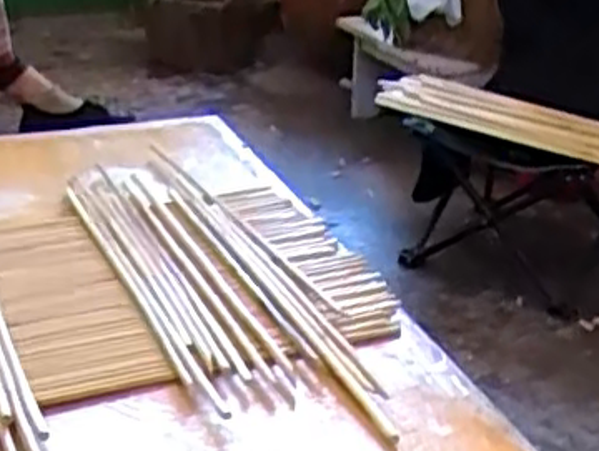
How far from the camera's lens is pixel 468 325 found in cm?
133.8

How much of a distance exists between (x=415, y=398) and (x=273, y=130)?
3.695 ft

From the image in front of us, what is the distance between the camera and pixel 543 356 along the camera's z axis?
1.256 metres

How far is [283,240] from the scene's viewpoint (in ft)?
3.506

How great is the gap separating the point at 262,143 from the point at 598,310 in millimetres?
801

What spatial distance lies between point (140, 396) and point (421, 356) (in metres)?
0.252

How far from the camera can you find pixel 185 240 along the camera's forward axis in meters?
1.066

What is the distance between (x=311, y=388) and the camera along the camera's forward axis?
846 millimetres

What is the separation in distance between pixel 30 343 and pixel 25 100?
3.975 feet

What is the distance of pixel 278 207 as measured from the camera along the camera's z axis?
1103 mm

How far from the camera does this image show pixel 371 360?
2.902ft

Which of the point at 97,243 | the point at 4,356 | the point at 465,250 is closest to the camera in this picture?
the point at 4,356

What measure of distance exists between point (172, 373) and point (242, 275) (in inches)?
8.55

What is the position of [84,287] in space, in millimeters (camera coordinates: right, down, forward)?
(-211, 61, 966)

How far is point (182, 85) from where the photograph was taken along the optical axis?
83.74 inches

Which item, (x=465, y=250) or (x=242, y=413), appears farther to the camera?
(x=465, y=250)

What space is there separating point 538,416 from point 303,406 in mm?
437

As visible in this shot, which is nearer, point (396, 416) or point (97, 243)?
point (396, 416)

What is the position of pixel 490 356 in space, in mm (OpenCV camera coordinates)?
(258, 178, 1283)

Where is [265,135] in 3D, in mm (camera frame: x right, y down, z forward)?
(-65, -173, 1868)

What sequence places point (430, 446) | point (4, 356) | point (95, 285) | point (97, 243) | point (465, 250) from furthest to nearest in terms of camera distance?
point (465, 250)
point (97, 243)
point (95, 285)
point (4, 356)
point (430, 446)

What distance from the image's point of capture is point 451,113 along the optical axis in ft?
4.508
